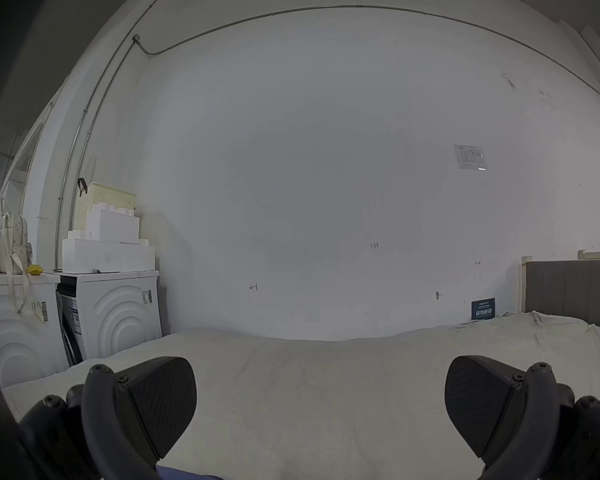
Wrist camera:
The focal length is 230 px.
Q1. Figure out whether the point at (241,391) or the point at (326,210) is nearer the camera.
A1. The point at (241,391) sits closer.

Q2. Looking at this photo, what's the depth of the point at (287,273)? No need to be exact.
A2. About 1177 mm.

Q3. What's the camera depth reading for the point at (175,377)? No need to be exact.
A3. About 75 mm from the camera.

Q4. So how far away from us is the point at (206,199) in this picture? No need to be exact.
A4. Around 1304 mm.

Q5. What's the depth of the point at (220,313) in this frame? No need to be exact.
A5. The depth is 1221 mm.

